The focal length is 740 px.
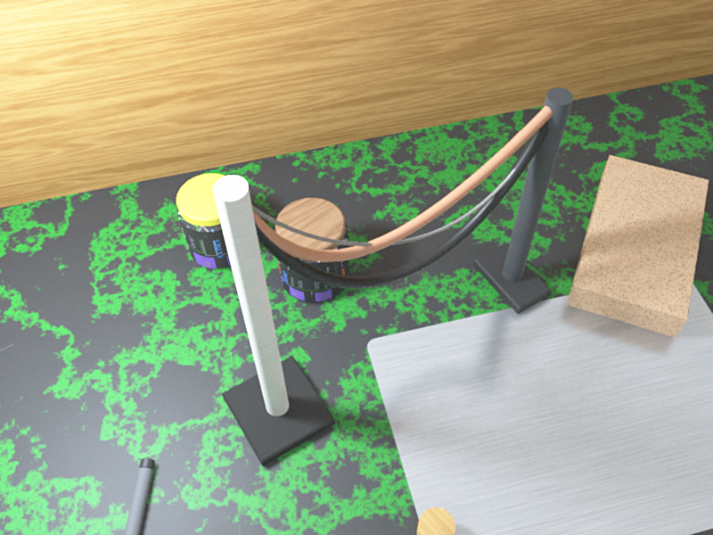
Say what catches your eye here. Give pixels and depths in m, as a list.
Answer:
- box [641,246]: 0.935 m

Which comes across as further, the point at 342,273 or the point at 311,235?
the point at 342,273

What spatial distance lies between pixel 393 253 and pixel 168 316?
300mm

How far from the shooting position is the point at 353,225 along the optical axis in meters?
1.016

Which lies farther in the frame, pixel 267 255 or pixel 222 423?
pixel 267 255

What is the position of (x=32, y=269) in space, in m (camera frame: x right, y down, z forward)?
(-0.426, 0.003, 0.977)

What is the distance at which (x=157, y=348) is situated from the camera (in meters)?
0.904

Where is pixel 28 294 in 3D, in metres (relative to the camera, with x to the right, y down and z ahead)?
(-0.420, 0.035, 0.953)

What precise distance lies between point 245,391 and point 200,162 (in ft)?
1.245

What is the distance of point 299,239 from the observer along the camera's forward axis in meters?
0.864

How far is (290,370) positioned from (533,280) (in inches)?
12.87

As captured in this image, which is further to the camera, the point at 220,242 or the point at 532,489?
the point at 220,242

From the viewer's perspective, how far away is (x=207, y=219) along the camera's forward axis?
89.5 centimetres

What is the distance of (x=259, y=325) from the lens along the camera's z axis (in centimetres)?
68.0

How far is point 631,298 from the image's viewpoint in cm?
88.8

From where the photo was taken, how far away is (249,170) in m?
1.080

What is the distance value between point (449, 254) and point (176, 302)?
1.183ft

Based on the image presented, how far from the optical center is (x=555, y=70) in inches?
43.48
